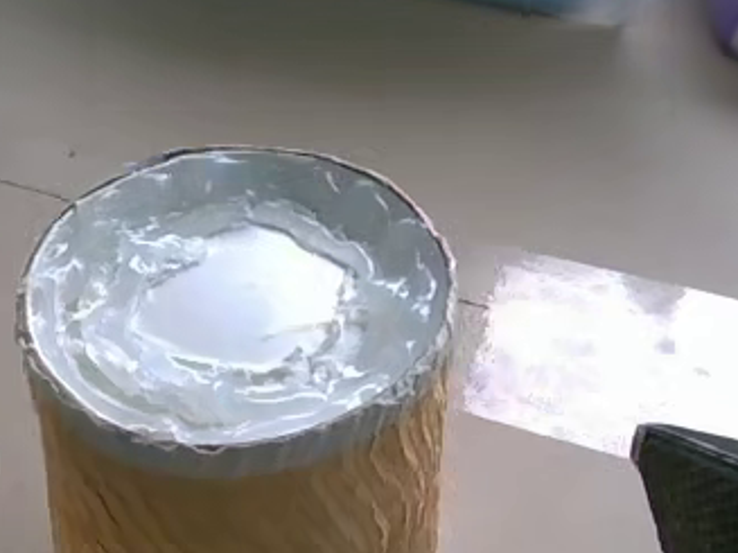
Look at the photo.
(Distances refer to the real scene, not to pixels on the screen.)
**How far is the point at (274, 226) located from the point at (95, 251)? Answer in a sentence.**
The vector from the point at (274, 226) to the point at (95, 251) has a length of 1.0 in.

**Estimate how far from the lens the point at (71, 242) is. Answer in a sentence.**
Measured from the camera, the point at (71, 242) is 4.6 in away.

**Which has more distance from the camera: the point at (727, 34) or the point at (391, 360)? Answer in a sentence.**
Between the point at (391, 360) and the point at (727, 34), the more distant from the lens is the point at (727, 34).

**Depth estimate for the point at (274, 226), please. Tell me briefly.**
The point at (274, 226) is at a depth of 4.9 in.

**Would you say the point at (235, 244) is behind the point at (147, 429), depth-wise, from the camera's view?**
yes

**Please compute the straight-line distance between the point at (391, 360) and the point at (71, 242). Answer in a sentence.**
In the real scene, the point at (391, 360) and the point at (71, 242) are separated by 1.8 in, point to point.

